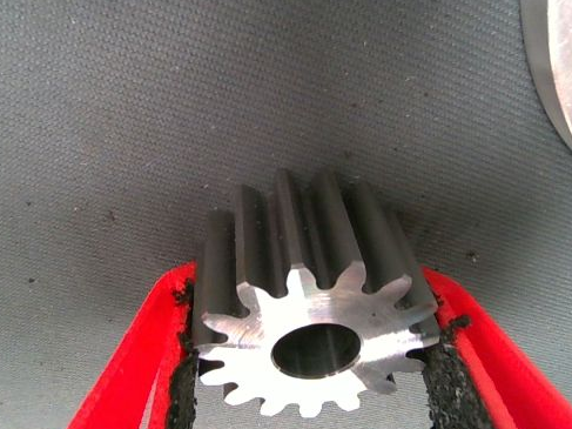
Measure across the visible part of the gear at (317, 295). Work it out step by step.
Real size: about 4.6 cm
Endpoints: (314, 416), (320, 176)
Size in the image = sqrt((320 - 314)^2 + (416 - 176)^2) = 240 px
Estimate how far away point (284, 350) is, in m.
0.081
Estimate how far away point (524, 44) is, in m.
0.073
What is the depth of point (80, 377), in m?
0.117
